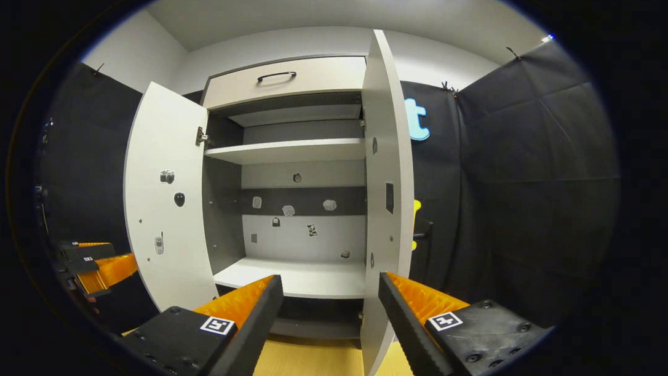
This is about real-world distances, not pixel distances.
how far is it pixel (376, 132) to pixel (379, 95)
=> Roughly 4.1 cm
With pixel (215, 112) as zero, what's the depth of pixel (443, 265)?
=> Roughly 22.3 cm
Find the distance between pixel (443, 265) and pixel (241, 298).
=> Roughly 56.2 cm
